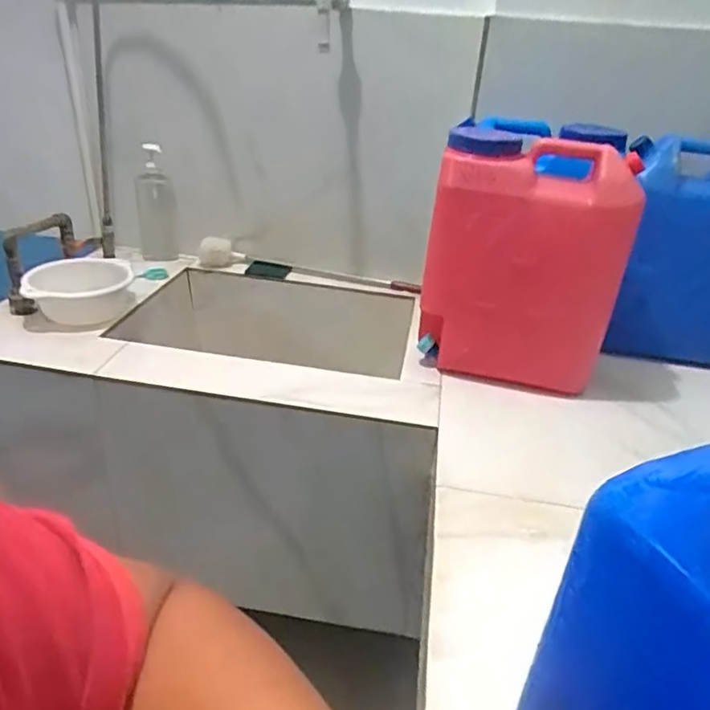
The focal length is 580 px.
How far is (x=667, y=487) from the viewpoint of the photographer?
257 millimetres

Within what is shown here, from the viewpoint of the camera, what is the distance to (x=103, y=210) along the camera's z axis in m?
1.50

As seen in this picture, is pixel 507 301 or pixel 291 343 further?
pixel 291 343

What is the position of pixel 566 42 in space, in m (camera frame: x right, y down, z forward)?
(0.436, -0.643, 1.199)

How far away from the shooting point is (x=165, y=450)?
1079 mm

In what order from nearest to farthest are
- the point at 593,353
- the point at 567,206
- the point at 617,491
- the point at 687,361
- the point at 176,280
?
the point at 617,491, the point at 567,206, the point at 593,353, the point at 687,361, the point at 176,280

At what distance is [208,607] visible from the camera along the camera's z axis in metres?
0.30

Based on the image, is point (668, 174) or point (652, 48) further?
point (652, 48)

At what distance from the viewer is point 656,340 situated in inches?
45.30

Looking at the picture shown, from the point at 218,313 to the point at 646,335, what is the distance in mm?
973

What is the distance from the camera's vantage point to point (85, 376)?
1.02 meters

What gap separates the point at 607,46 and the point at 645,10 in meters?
0.09

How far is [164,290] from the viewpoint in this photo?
1.40m

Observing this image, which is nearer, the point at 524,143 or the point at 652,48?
the point at 524,143

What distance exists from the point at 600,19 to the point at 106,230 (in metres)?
1.24

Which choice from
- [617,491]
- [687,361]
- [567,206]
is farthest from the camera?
[687,361]

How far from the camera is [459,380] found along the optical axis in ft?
3.59

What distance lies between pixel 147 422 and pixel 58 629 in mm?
856

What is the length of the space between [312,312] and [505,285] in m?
0.59

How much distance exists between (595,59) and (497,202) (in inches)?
22.75

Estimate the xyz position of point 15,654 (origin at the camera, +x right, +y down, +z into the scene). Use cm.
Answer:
(-12.6, 11.1, 21.6)

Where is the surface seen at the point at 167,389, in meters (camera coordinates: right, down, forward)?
(-0.326, 0.061, 1.012)

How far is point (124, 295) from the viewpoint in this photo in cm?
121.0
